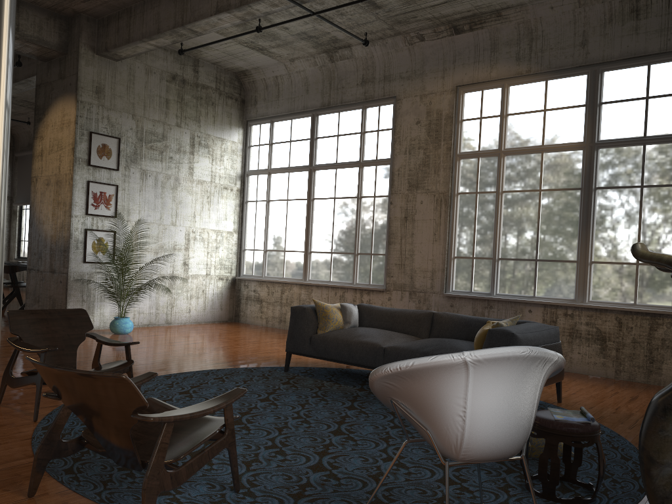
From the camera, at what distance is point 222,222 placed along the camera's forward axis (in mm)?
12189

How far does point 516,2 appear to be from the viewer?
8393 mm

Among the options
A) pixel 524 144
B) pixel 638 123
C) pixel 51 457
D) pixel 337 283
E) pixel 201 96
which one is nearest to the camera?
pixel 51 457

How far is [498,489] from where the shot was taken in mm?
3597

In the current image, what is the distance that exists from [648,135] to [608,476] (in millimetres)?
5491

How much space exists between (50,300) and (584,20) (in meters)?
9.52

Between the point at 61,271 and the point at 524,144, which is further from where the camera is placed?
the point at 61,271

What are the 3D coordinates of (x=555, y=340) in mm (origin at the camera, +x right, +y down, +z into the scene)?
(2267, 718, 6007)

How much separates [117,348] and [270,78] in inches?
256

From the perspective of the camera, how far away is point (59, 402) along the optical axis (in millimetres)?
5125

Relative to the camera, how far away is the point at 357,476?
12.2ft

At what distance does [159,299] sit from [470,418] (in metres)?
9.40

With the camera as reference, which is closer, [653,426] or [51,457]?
[653,426]

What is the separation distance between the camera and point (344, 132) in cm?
1093

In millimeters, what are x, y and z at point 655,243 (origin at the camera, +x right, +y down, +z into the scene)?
(4210, -364, 7671)

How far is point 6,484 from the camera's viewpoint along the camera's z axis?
10.8ft

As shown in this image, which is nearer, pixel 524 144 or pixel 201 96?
pixel 524 144

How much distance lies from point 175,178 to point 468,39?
587 cm

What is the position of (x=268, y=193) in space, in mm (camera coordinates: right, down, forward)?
(-1412, -1598, 12094)

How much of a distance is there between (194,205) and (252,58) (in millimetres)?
3076

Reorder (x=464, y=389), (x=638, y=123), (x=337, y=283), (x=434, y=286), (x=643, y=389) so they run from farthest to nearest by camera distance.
(x=337, y=283) > (x=434, y=286) > (x=638, y=123) > (x=643, y=389) > (x=464, y=389)

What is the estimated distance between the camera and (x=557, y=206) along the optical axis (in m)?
8.47

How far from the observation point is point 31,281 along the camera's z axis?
34.3 ft
